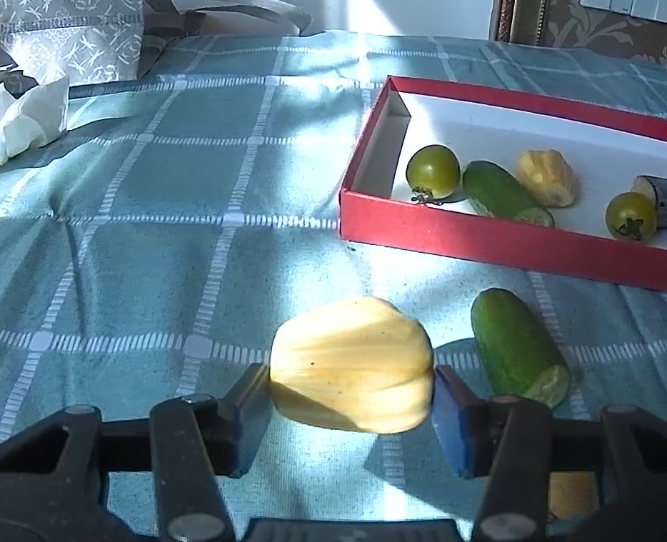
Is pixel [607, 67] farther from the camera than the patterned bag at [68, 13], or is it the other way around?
pixel [607, 67]

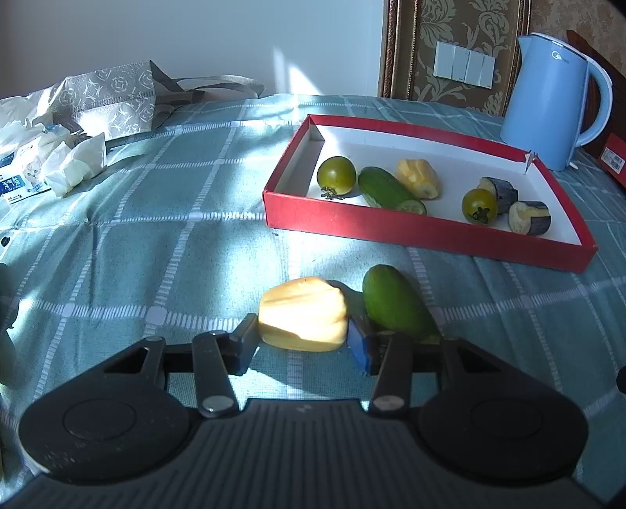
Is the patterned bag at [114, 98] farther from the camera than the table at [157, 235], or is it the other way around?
the patterned bag

